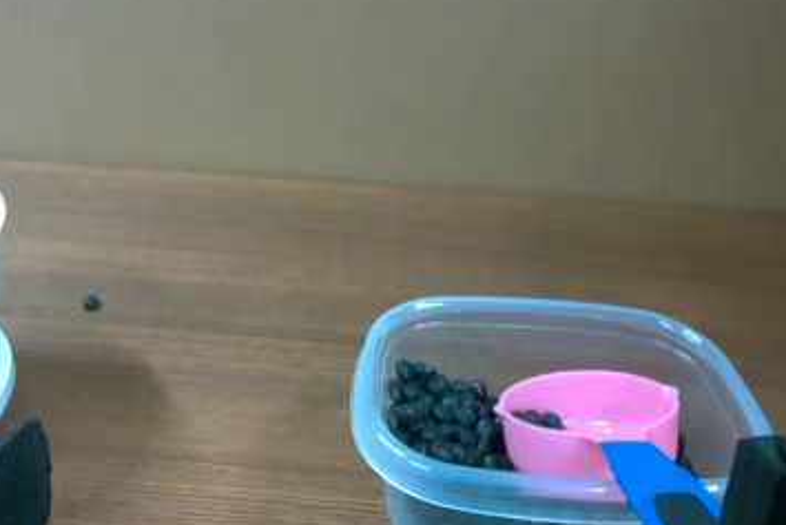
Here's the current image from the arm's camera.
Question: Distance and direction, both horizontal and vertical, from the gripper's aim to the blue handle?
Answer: right: 0.081 m; down: 0.106 m

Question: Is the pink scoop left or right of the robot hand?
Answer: right

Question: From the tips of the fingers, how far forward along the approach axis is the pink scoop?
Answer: 0.188 m

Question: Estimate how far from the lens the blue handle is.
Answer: 0.232 m

